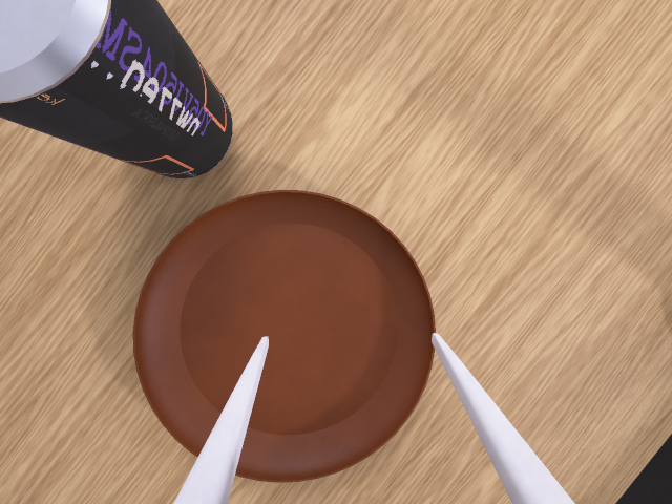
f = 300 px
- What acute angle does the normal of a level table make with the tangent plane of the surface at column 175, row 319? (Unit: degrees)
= 63
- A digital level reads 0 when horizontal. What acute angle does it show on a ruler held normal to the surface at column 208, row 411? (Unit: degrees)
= 61
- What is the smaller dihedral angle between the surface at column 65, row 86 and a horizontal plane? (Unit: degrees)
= 89
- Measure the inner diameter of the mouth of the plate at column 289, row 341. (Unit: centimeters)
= 18.2
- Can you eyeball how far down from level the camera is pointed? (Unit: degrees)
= 84
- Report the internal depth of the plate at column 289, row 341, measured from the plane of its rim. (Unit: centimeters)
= 1.7
